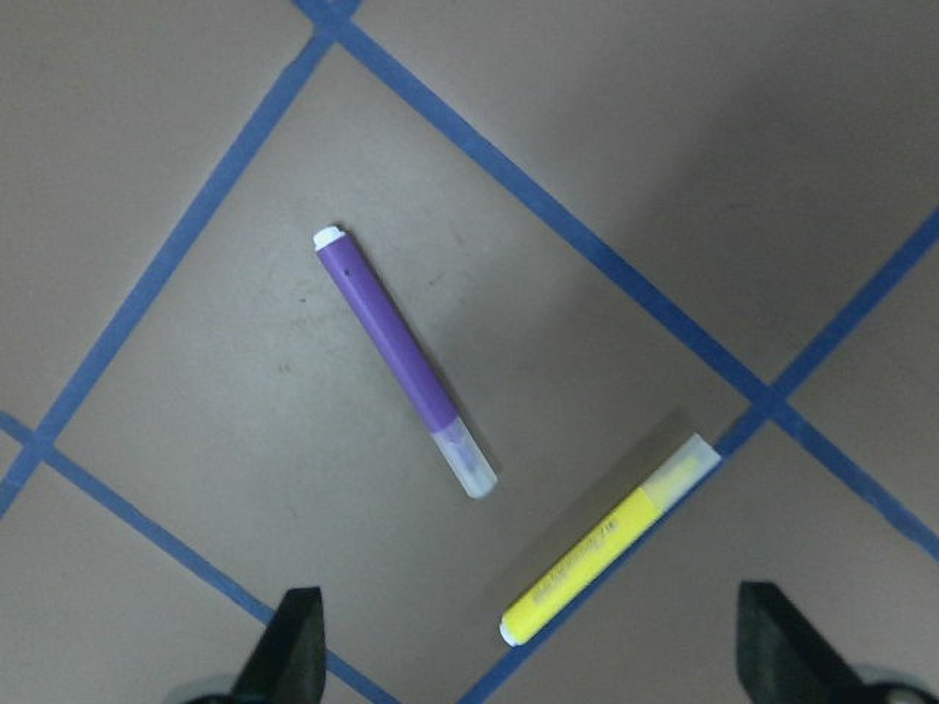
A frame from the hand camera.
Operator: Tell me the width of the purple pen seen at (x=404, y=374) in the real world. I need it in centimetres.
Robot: 1.6 cm
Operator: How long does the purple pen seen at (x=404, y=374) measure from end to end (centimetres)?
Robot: 13.7 cm
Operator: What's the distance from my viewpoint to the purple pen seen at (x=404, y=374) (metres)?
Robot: 0.294 m
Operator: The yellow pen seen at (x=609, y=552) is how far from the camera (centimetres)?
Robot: 31.2 cm
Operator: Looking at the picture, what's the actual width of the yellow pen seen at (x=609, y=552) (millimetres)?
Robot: 17 mm
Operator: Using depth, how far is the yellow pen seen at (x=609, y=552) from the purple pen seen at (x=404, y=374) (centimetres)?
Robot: 12.5 cm
